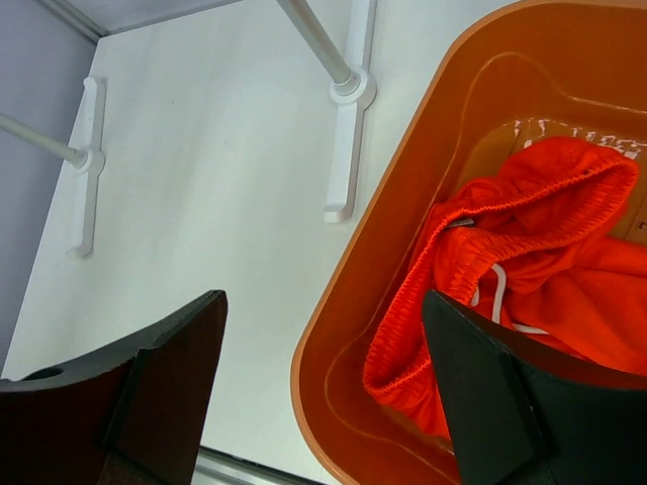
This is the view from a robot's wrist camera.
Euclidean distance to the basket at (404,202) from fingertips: 22 cm.
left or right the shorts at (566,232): Right.
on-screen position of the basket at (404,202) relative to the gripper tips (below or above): Above.
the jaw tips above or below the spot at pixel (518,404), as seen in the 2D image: Above.
